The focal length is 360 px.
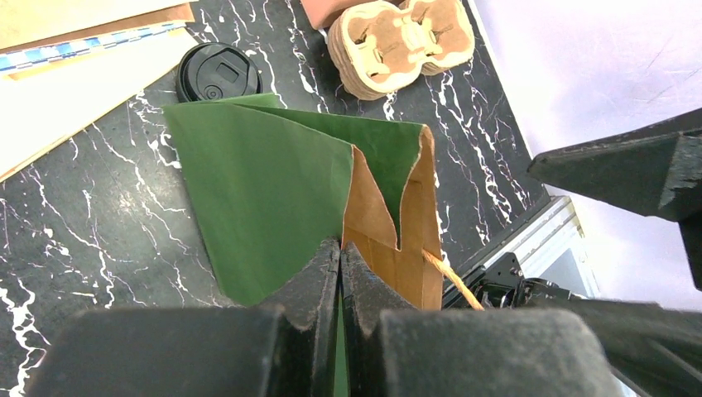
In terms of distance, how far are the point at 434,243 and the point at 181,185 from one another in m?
0.312

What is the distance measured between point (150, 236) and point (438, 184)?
1.286 feet

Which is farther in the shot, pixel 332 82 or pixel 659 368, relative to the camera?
pixel 332 82

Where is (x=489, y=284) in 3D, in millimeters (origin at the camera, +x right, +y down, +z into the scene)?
(225, 129, 553)

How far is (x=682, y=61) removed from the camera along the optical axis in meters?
0.459

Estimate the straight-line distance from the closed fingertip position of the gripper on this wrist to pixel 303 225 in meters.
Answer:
0.041

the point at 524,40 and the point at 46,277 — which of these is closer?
the point at 46,277

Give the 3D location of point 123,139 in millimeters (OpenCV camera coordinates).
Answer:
(-225, -64, 362)

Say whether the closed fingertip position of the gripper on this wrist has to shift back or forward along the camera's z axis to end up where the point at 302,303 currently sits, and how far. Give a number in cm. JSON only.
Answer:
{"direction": "back", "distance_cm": 7.0}

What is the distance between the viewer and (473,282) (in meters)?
0.561

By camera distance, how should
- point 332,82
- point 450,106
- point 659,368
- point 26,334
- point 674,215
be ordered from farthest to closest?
point 450,106 → point 332,82 → point 26,334 → point 674,215 → point 659,368

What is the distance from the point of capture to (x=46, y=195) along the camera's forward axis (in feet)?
1.089

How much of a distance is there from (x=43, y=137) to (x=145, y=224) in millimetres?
118

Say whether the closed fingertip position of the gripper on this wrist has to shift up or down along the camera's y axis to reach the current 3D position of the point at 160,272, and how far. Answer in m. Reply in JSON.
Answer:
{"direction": "down", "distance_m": 0.056}

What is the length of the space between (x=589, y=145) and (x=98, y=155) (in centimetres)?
40.5

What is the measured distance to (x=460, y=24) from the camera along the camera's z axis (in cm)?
49.6

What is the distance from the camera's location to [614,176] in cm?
16.4

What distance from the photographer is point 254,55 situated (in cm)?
42.9

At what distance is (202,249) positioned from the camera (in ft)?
1.283

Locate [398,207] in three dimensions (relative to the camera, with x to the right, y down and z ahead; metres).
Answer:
(0.024, 0.002, 0.160)

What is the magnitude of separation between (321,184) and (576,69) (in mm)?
586

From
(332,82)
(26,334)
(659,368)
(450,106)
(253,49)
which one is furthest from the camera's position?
(450,106)

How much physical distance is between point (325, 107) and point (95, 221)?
0.288 m

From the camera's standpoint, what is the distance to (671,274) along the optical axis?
60.3 cm

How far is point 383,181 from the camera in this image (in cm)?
16.4

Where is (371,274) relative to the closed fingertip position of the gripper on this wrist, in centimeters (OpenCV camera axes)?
(1.0, 0.3, -4.8)

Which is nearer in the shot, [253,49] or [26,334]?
[26,334]
